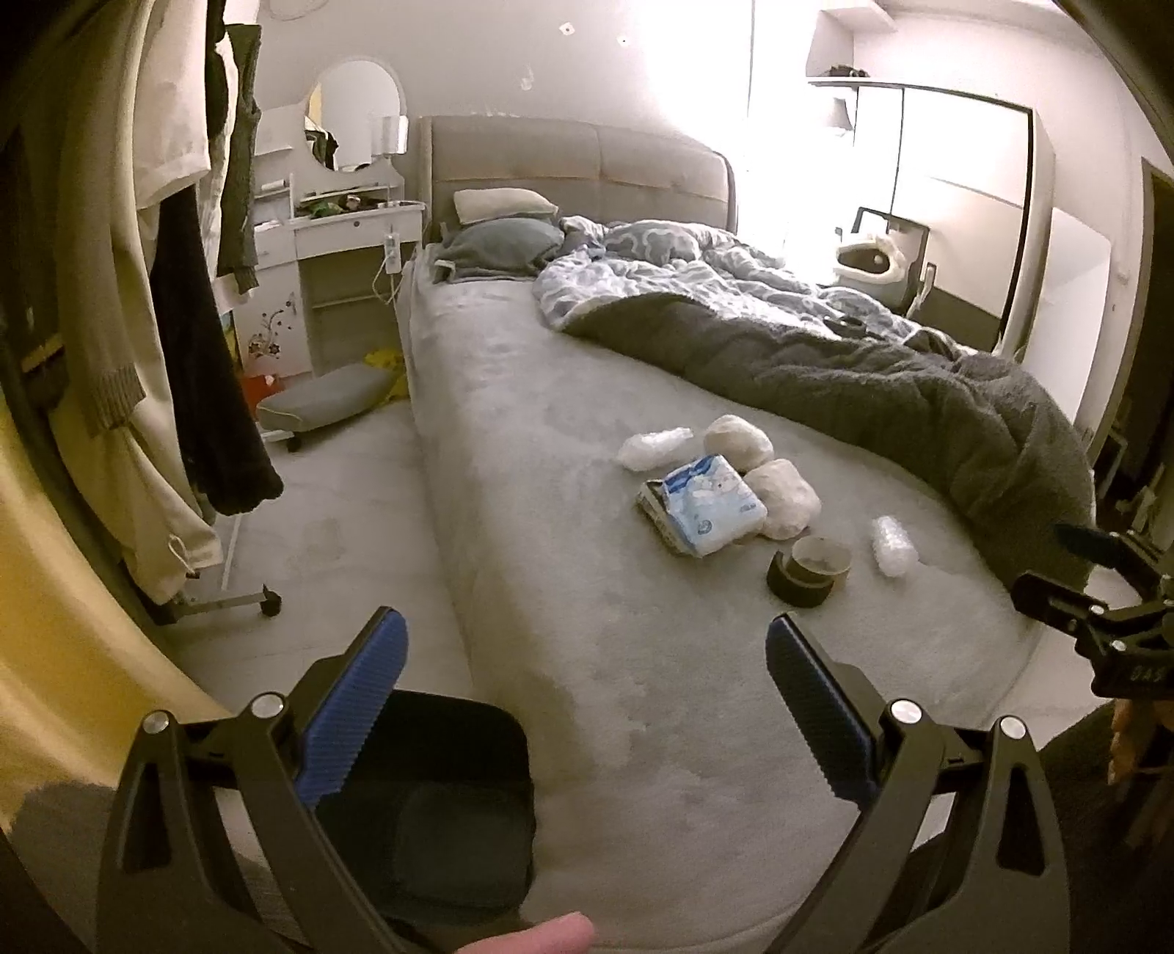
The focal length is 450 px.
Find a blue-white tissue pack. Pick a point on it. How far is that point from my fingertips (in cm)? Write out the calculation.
Where the fingertips would meet: at (583, 602), depth: about 13.1 cm
Blue-white tissue pack: at (703, 508), depth: about 30.0 cm
Ahead = object depth - fingertip depth = 30.0 - 13.1 = 16.9 cm
Right of the fingertips: about 8.1 cm
Down from the fingertips: about -1.9 cm
Total distance = sqrt(ahead^2 + right^2 + down^2) = sqrt(16.9^2 + 8.1^2 + (-1.9)^2) = 18.8 cm
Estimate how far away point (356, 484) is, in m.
1.057
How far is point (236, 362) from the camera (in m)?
1.244
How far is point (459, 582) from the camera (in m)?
0.480
